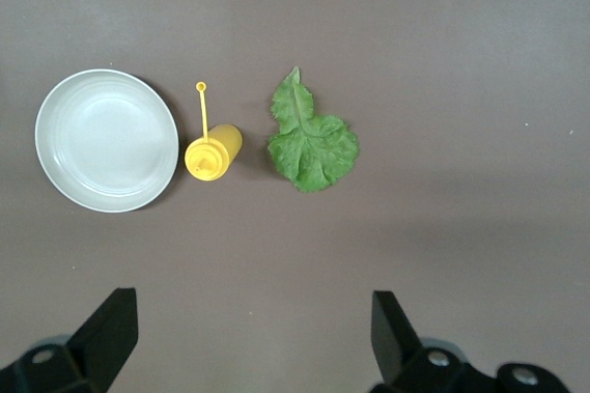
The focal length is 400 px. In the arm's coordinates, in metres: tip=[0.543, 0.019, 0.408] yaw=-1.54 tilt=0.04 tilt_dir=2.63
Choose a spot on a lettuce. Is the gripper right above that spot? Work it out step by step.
Lettuce: pixel (313, 151)
Going straight down, the gripper lands at: (280, 154)
Error right in the image ≈ 0.046 m
Error up in the image ≈ 0.002 m
Image right, in the arm's axes = (cos(yaw), sin(yaw)) = (cos(-1.54), sin(-1.54)) = (0.031, -1.000)
Image up, in the arm's axes = (-sin(yaw), cos(yaw)) = (1.000, 0.031)
Move = error right × image right + error up × image up = 0.046 × (0.031, -1.000) + 0.002 × (1.000, 0.031) = (0.003, -0.046) m
Goal = tip + move = (0.543, 0.019) + (0.003, -0.046) = (0.546, -0.027) m
Length of the move = √(0.003² + (-0.046)²) = 0.046 m
Lined up (within 0.02 m)? 0.046 ≥ 0.02, so no
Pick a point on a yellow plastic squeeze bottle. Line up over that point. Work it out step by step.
Yellow plastic squeeze bottle: pixel (212, 152)
Going straight down, the gripper lands at: (280, 154)
Error right in the image ≈ -0.066 m
Error up in the image ≈ 0.022 m
Image right, in the arm's axes = (cos(yaw), sin(yaw)) = (cos(-1.54), sin(-1.54)) = (0.031, -1.000)
Image up, in the arm's axes = (-sin(yaw), cos(yaw)) = (1.000, 0.031)
Move = error right × image right + error up × image up = -0.066 × (0.031, -1.000) + 0.022 × (1.000, 0.031) = (0.020, 0.067) m
Goal = tip + move = (0.543, 0.019) + (0.020, 0.067) = (0.563, 0.086) m
Length of the move = √(0.020² + 0.067²) = 0.070 m
Lined up before the move (within 0.02 m)? 0.070 ≥ 0.02, so no
